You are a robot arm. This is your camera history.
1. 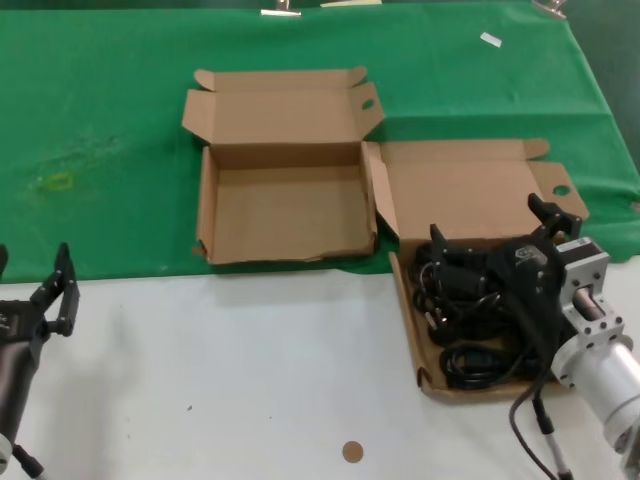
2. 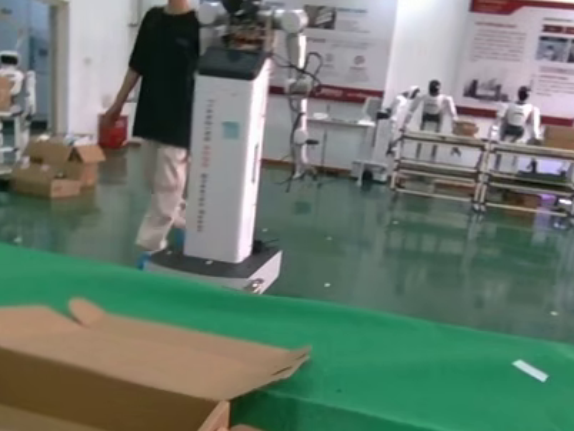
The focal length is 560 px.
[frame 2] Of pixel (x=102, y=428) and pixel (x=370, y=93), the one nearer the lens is pixel (x=102, y=428).
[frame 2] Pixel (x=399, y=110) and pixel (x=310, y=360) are twenty feet apart.
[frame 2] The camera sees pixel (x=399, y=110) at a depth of twenty-one feet.
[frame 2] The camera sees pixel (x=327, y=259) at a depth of twelve feet.
